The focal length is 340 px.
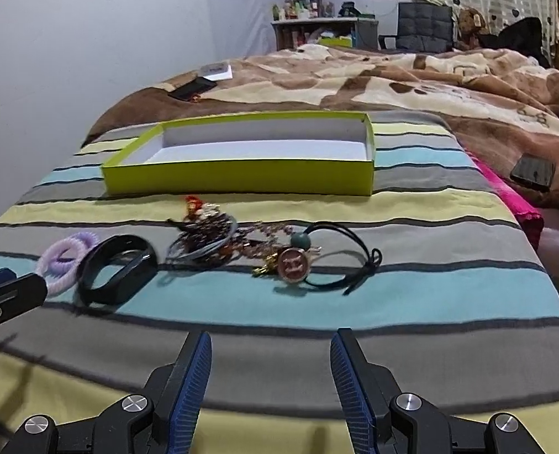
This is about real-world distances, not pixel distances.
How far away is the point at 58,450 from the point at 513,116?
38.44 inches

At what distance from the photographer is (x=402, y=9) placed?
6.909 ft

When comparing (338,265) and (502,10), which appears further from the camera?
(502,10)

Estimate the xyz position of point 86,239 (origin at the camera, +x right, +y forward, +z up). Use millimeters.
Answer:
(-168, 265, -9)

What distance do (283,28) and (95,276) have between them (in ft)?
9.256

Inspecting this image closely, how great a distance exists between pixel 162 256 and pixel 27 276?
10.8 centimetres

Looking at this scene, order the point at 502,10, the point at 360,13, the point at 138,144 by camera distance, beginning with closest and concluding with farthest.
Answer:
the point at 138,144
the point at 502,10
the point at 360,13

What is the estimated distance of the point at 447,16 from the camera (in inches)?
74.58

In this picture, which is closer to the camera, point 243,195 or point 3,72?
point 243,195

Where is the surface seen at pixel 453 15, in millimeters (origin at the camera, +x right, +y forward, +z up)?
(1261, 1883, 1558)

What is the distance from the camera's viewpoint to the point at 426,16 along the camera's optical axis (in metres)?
1.996

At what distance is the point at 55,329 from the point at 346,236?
213 mm

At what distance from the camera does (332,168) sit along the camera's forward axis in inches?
10.96

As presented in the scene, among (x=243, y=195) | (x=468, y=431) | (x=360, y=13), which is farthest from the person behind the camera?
(x=360, y=13)

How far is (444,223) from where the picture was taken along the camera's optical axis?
242 mm

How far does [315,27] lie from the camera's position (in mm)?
2419

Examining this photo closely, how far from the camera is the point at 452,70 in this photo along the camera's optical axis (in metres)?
1.114

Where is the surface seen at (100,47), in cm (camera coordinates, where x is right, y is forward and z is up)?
(-88.7, 137.7, 93.0)

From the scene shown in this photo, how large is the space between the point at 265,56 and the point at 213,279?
1.322 metres

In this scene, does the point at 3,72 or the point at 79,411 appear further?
the point at 3,72

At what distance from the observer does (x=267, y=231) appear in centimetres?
25.3

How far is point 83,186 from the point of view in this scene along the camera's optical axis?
0.377 metres

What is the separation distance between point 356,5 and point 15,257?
2.961 meters
